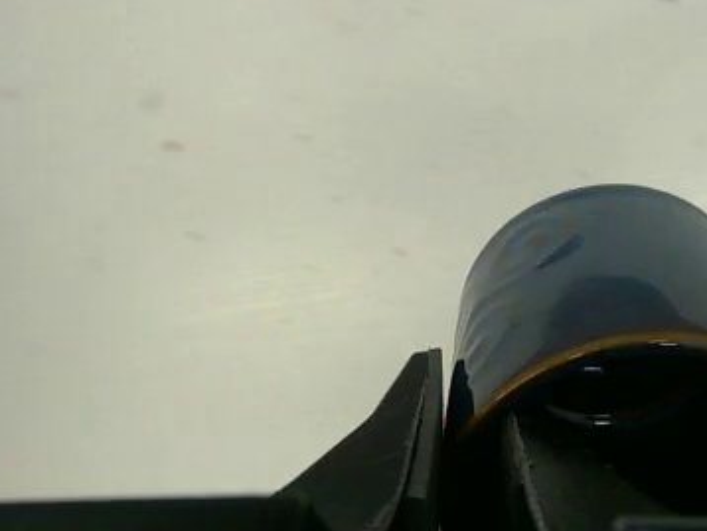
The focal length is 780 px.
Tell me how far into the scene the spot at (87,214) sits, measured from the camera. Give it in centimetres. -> 44.1 centimetres
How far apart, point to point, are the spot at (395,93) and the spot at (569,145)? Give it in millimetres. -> 88 millimetres
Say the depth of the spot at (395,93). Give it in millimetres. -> 371 millimetres
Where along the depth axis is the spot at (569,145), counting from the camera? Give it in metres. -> 0.335 metres
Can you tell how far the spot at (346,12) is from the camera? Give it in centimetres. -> 38.5 centimetres
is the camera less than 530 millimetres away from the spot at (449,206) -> yes
